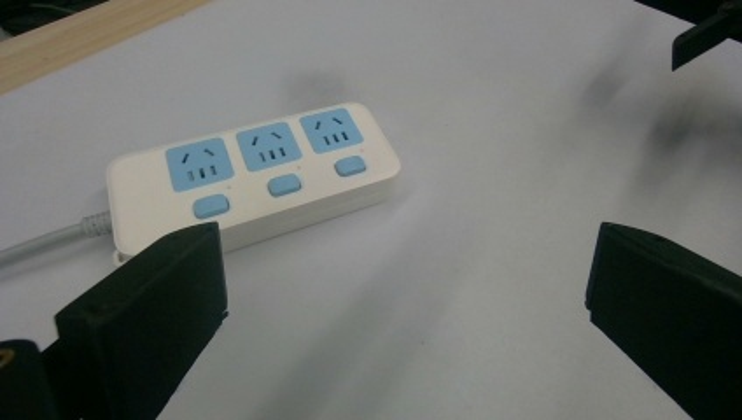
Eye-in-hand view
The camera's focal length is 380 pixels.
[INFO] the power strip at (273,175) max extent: 16.4 cm
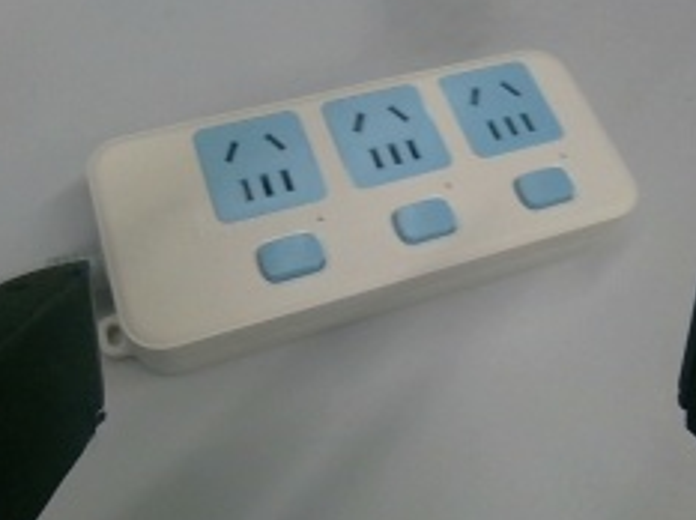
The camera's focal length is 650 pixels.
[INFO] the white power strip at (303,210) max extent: 16.4 cm
